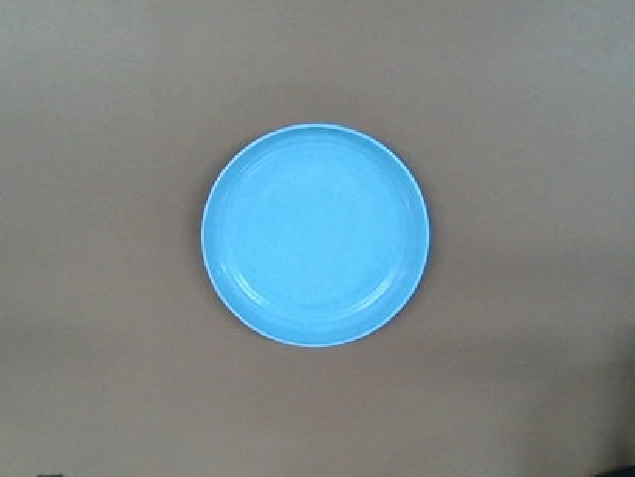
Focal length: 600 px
pixel x=279, y=326 depth value: 546 millimeters
depth to pixel x=253, y=304: 544 millimeters
depth at pixel x=2, y=344: 559 millimeters
pixel x=271, y=262 camera distance: 541 millimeters
